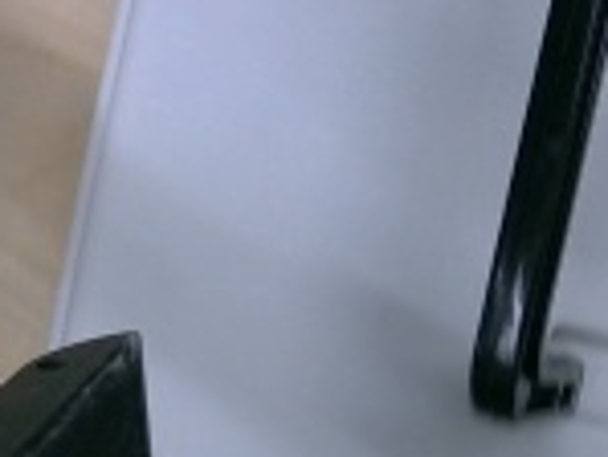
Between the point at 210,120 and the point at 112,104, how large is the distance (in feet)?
0.05

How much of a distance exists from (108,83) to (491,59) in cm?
6.5

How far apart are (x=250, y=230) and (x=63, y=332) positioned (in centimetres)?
3.7

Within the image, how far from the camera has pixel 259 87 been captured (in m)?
0.15

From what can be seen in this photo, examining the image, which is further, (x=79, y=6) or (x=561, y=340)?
(x=79, y=6)

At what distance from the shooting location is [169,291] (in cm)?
15.4

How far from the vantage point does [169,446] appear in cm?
15.2

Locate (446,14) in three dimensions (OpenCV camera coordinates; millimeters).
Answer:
(25, -37, 155)

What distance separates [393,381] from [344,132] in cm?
4.3

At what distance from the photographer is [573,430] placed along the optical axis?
0.15 metres

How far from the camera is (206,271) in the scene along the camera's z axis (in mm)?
153

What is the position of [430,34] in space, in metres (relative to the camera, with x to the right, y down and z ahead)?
(0.022, -0.033, 0.155)

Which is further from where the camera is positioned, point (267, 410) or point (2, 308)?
point (2, 308)

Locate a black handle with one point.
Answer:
(552, 140)

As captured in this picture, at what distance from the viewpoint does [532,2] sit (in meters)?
0.15

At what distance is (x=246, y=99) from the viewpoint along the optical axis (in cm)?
15.5

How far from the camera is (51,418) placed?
3.16 inches
